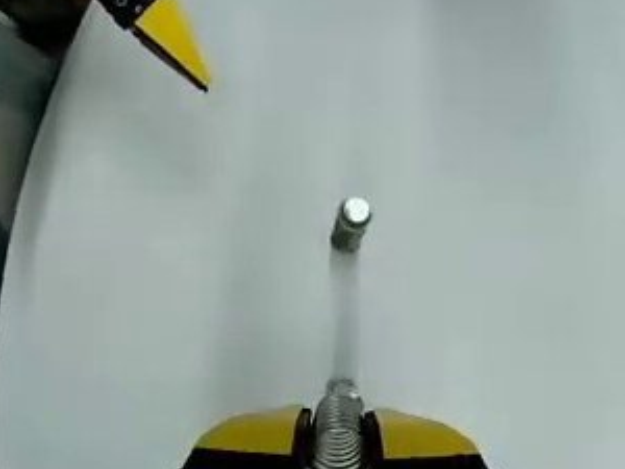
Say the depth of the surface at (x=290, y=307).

241 mm

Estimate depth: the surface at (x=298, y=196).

258 mm

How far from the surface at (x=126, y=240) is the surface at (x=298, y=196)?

108 mm

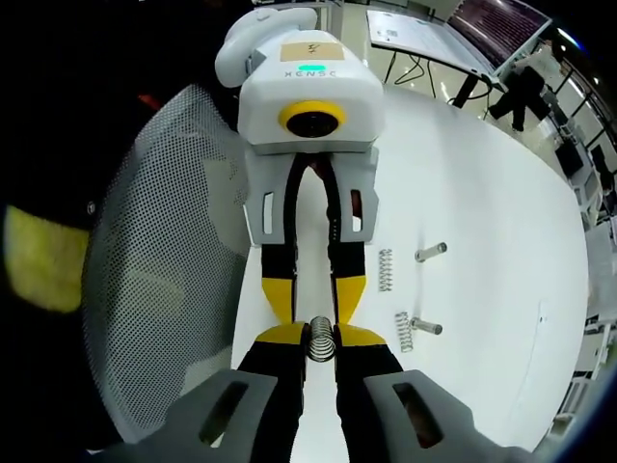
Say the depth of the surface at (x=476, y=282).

233 mm

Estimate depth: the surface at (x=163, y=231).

167 mm

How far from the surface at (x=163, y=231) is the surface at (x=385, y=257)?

256 mm

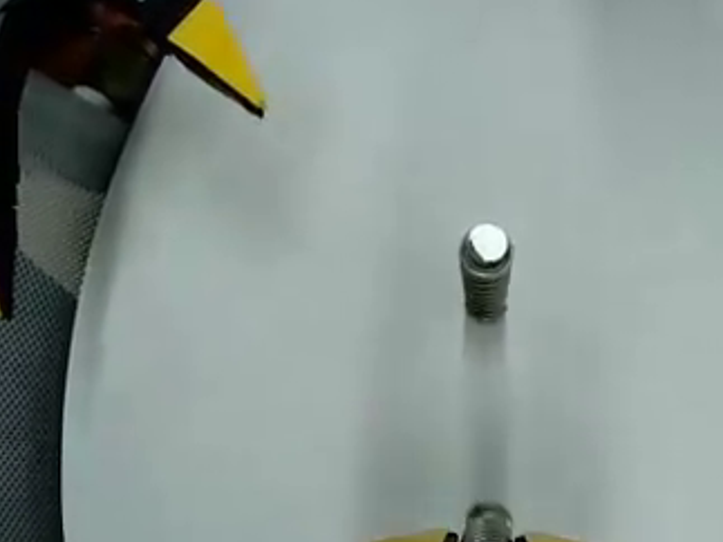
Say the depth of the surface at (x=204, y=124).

258 mm

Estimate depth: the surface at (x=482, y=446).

162 mm

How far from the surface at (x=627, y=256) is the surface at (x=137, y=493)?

246 mm

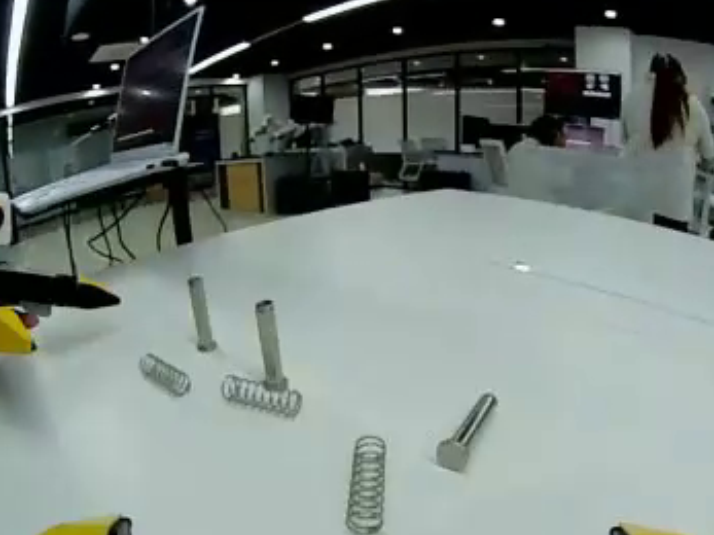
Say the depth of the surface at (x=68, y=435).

220 mm

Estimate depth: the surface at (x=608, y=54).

4592 mm

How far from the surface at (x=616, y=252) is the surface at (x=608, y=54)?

5697 mm

